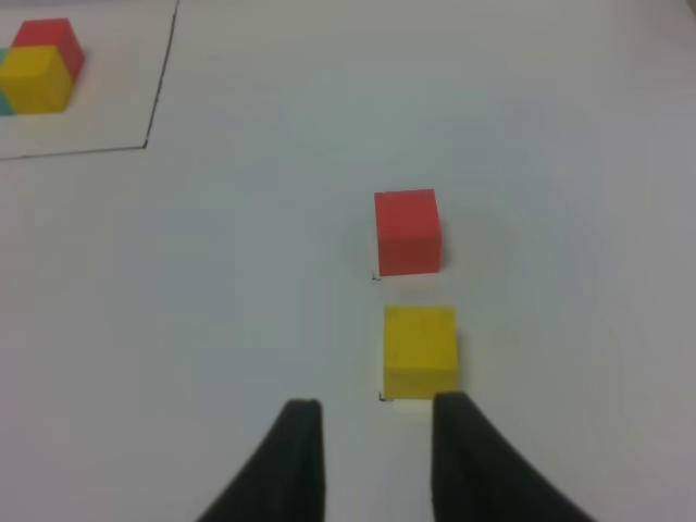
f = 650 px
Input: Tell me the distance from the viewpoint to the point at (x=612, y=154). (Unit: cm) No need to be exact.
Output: 49 centimeters or so.
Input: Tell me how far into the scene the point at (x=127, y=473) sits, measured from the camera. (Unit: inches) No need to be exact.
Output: Close to 14 inches.
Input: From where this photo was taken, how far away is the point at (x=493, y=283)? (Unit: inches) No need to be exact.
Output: That's 17 inches.
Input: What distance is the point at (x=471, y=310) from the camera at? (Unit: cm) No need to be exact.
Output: Looks like 42 centimeters.
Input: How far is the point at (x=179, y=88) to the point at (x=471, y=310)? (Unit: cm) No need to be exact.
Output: My estimate is 33 centimeters.
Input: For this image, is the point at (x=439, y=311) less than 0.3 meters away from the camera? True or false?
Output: False
